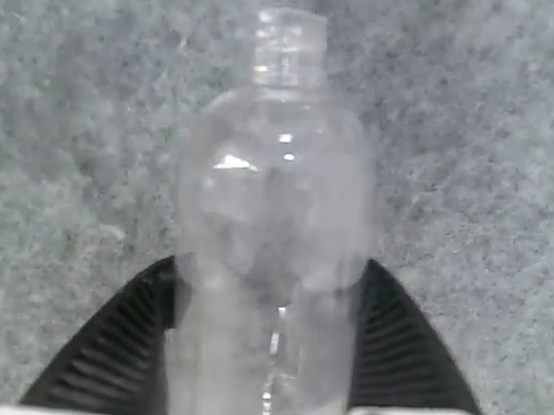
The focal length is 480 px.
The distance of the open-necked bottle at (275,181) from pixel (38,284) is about 2.8 inches.
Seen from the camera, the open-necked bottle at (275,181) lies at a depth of 5.1 inches.
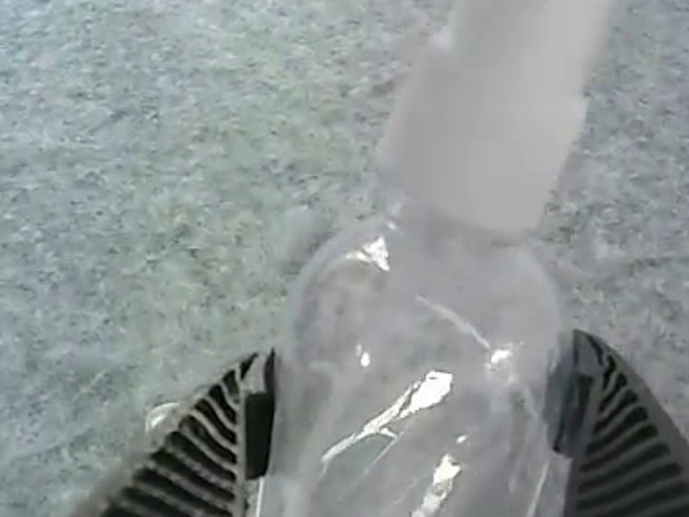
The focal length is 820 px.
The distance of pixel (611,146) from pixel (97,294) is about 7.8 inches.
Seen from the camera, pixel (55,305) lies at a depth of 10.7 inches.
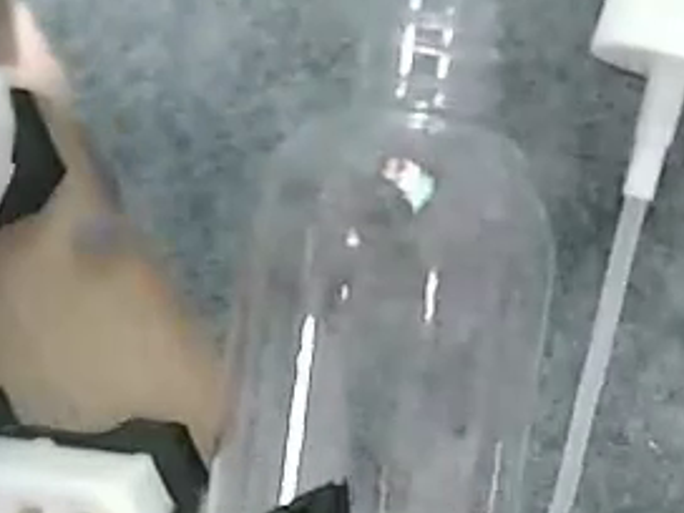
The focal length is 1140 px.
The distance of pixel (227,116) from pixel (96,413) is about 2.0 inches.
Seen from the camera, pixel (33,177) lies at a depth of 6.8 inches.
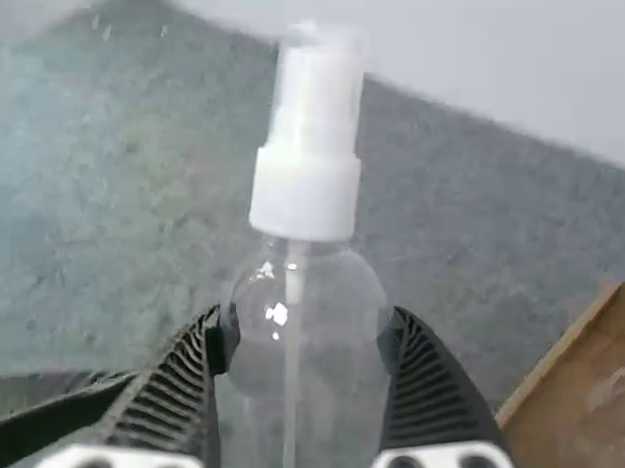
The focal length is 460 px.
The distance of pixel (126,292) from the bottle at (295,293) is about 9.7 inches.
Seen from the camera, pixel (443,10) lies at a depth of 15.3 inches.
